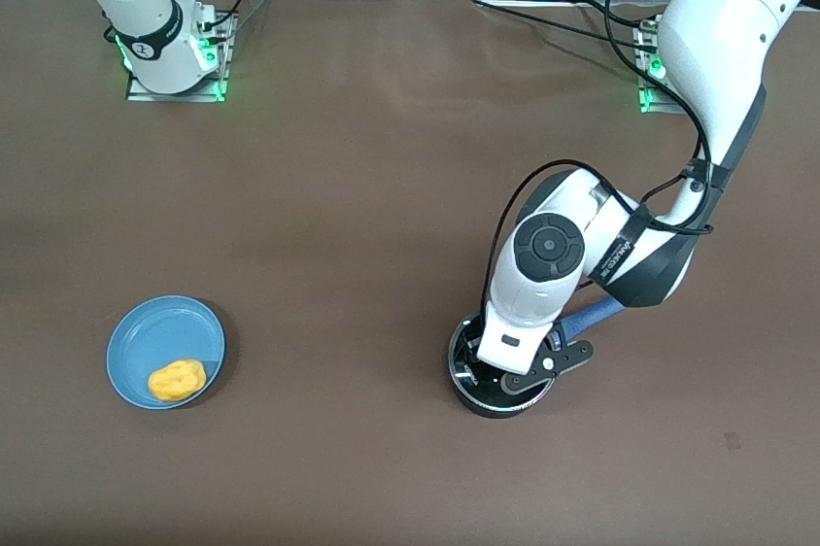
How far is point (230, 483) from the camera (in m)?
1.021
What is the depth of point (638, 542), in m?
0.990
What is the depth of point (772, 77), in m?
1.268
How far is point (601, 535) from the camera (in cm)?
99.4
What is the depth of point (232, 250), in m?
1.155
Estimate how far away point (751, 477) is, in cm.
102.4
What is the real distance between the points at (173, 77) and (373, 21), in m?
0.413
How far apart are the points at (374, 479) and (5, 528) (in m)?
0.585
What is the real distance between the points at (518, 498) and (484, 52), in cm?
85.5
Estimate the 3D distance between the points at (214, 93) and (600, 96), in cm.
76.9
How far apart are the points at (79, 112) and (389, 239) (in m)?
0.676
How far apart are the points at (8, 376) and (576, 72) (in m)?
1.188
